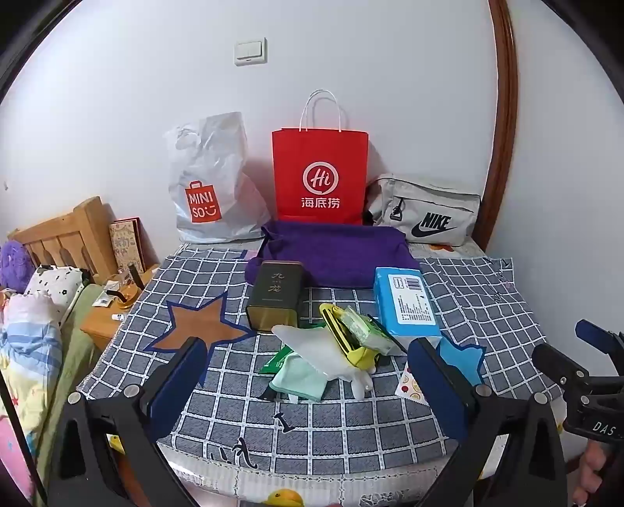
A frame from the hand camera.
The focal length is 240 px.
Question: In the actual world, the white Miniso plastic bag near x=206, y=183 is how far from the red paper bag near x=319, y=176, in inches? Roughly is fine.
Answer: Roughly 10 in.

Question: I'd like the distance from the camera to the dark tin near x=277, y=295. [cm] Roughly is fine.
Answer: Roughly 37 cm.

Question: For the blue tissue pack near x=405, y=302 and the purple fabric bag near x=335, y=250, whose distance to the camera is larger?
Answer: The purple fabric bag.

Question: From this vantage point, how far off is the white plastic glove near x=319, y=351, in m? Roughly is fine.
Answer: Roughly 0.27 m.

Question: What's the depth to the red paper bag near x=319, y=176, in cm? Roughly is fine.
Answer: Roughly 55 cm.

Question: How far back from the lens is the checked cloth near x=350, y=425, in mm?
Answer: Roughly 259 mm.

